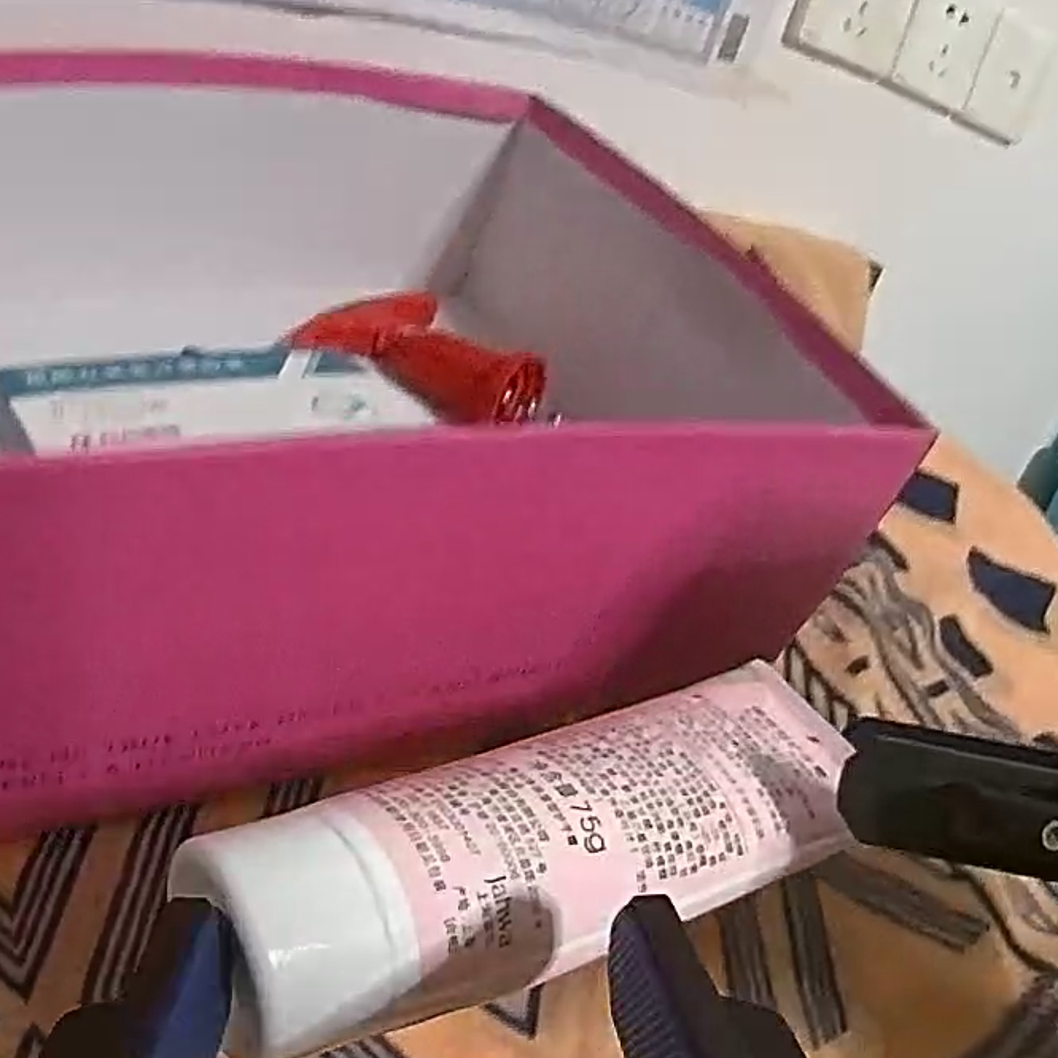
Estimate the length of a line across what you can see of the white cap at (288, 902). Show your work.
True span: about 2.9 cm
Opposite edges: (259, 823), (340, 1041)
Span in the image = sqrt((340 - 259)^2 + (1041 - 823)^2) = 233 px
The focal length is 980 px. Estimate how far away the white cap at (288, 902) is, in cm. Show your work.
Distance from the camera = focal length * true span / span in the image = 980 * 2.9 / 233 = 12.2 cm
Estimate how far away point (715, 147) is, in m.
0.460
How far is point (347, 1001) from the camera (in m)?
0.115
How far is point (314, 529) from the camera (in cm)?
17.0
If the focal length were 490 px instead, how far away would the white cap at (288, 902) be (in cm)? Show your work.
Distance from the camera = focal length * true span / span in the image = 490 * 2.9 / 233 = 6.1 cm
